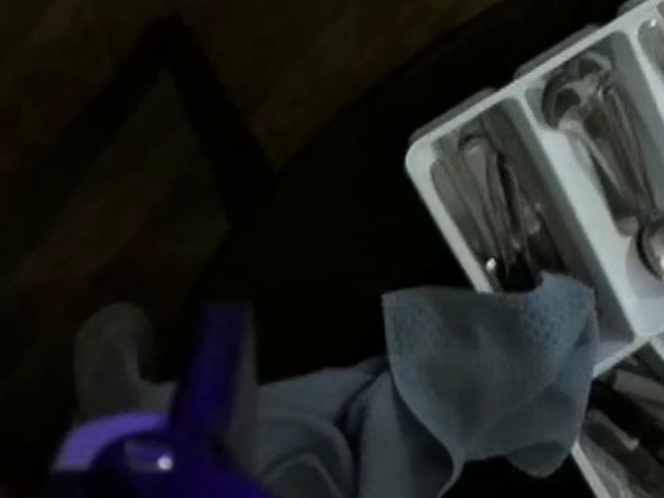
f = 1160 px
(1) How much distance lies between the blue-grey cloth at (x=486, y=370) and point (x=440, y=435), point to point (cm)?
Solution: ~6.2 cm
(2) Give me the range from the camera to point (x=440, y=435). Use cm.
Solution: ~89.5 cm
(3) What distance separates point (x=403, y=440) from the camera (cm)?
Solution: ~89.2 cm
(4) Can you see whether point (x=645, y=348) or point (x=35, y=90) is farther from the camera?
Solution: Point (x=35, y=90)
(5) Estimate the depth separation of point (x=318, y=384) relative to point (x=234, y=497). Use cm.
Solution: ~73.4 cm
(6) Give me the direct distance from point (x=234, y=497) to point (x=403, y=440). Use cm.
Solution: ~79.4 cm
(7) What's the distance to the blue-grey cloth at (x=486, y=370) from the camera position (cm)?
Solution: ~88.6 cm
